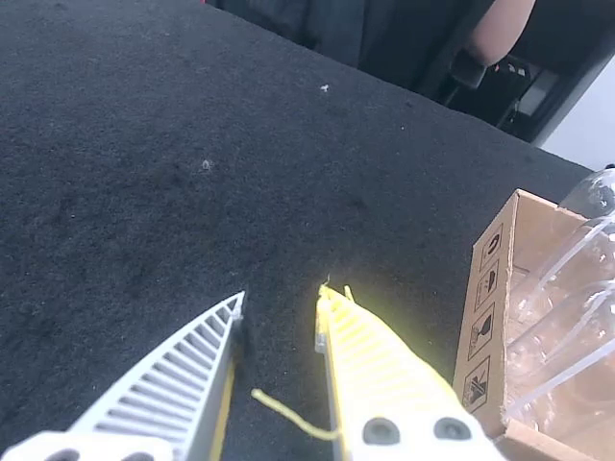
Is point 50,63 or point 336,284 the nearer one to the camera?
point 336,284

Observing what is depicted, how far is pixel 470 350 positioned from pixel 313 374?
0.08 metres

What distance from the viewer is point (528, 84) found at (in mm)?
1658

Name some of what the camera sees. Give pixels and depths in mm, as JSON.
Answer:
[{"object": "cardboard box", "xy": [489, 318], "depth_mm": 221}, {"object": "black table", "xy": [144, 191], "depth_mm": 274}]

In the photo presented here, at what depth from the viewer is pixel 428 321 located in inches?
10.04

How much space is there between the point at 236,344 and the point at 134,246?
0.14 metres

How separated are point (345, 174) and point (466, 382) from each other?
0.17 metres

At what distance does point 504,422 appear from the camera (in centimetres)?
16.1

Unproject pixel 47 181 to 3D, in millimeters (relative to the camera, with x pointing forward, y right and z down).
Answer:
(264, -150, -25)

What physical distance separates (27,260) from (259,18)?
19.61 inches

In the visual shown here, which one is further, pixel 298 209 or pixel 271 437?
pixel 298 209

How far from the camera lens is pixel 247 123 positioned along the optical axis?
0.35m

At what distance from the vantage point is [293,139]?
1.135ft

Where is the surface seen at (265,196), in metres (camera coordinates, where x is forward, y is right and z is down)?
(0.295, -0.021, -0.019)

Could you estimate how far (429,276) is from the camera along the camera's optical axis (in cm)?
27.9

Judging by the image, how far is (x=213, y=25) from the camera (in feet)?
1.50

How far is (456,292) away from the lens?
10.81 inches

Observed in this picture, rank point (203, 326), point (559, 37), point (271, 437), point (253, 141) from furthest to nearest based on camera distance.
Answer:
point (559, 37), point (253, 141), point (271, 437), point (203, 326)
